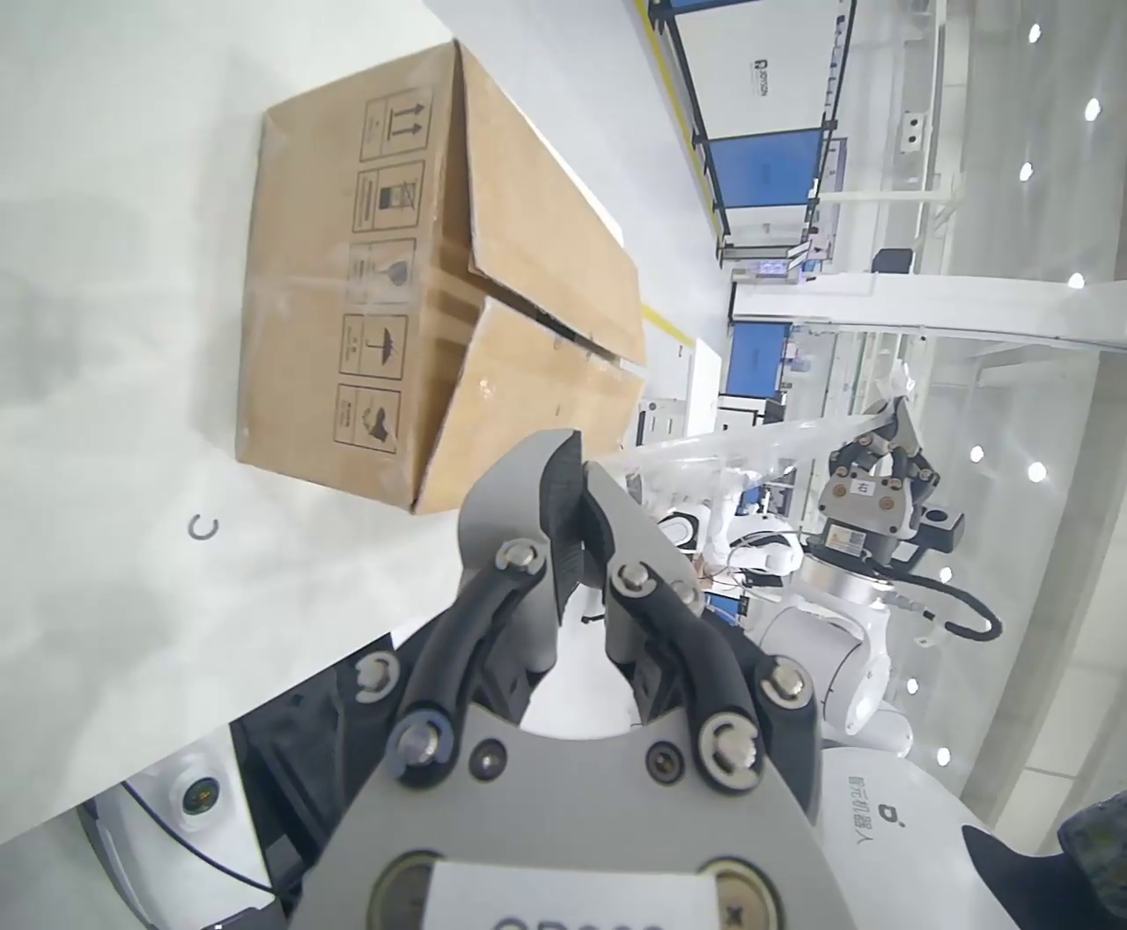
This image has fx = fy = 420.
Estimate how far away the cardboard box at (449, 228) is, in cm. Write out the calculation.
Actual size ≈ 23.3 cm
Endpoints: (434, 510), (459, 46)
Size in pixels = √((459 − 434)² + (510 − 46)²) = 465 px
Distance = focal length × actual size / size in pixels = 420 × 23.3 / 465 = 21.0 cm
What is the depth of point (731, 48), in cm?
249.7
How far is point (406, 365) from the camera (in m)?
0.212
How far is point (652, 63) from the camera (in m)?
2.495
